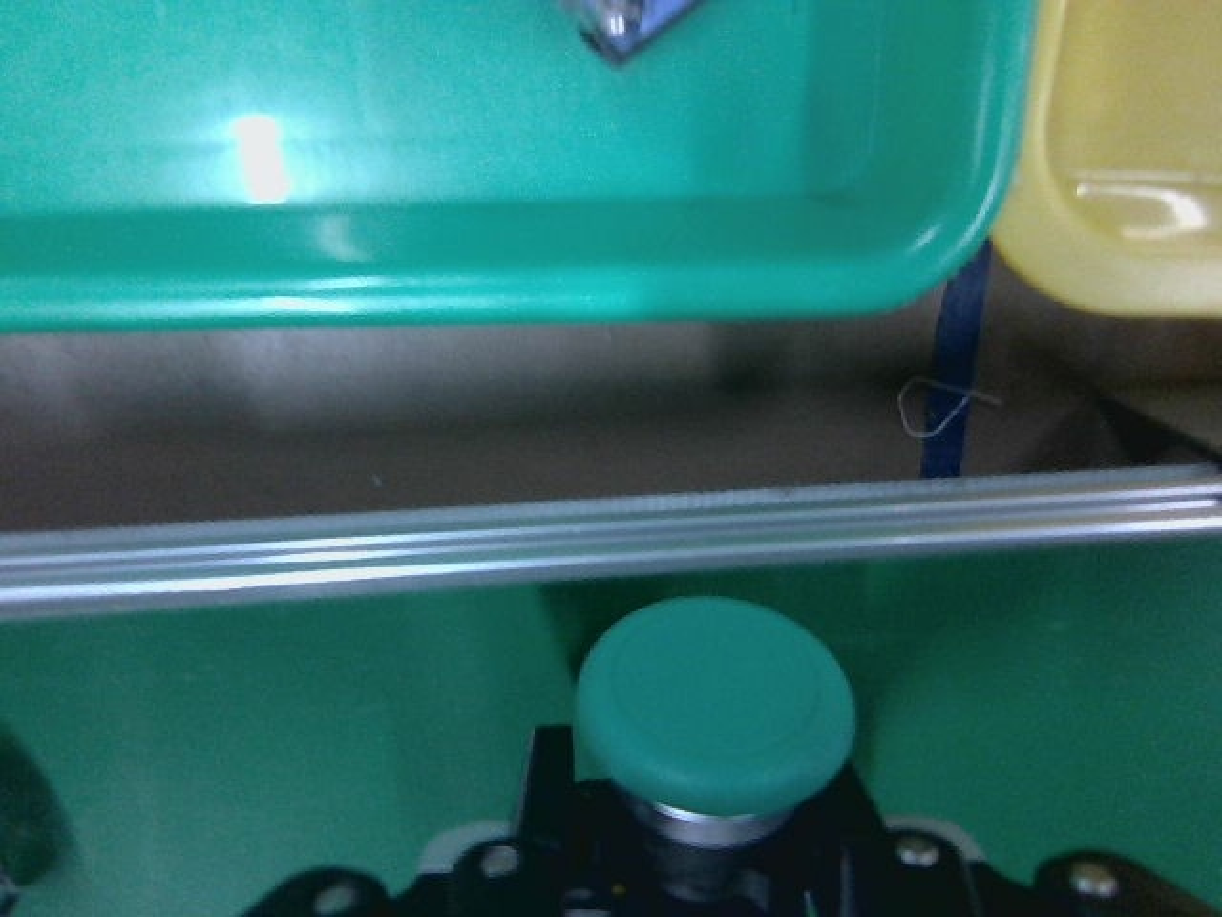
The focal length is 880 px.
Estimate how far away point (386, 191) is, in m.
0.190
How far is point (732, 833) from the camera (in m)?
0.129
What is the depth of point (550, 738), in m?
0.151
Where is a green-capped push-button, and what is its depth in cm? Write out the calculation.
Pixel: (715, 707)
Endpoints: (577, 706), (852, 706)
Span in the image = 852 − 577 = 275 px
True span ≈ 4.3 cm
Depth = focal length × true span / span in the image = 880 × 4.3 / 275 = 13.8 cm
